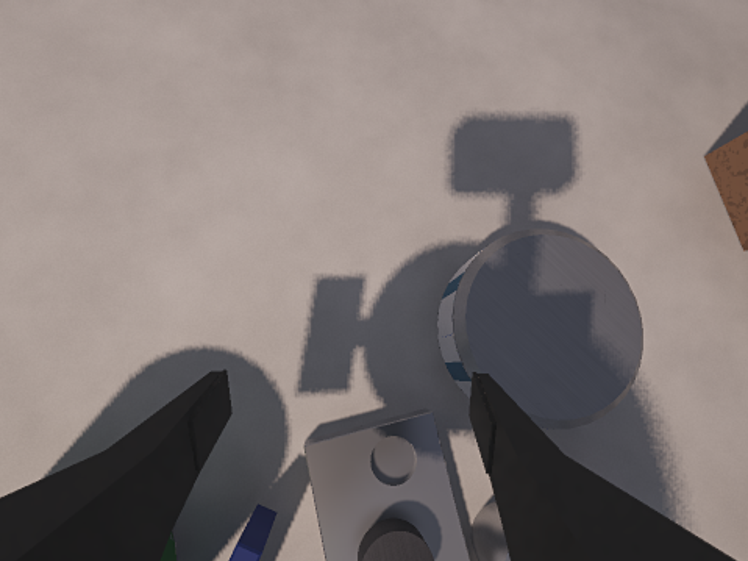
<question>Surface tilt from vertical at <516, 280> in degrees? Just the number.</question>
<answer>90</answer>
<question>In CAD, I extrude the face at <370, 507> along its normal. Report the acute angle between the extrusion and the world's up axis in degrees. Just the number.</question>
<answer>0</answer>
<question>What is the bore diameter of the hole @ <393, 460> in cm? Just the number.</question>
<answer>1.9</answer>
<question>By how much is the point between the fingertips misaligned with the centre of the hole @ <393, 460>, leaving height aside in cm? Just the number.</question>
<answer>3.7</answer>
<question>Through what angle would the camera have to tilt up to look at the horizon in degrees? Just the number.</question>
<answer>77</answer>
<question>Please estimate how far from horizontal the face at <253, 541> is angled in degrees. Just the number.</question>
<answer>89</answer>
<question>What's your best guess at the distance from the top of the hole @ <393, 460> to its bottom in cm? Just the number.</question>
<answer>0.5</answer>
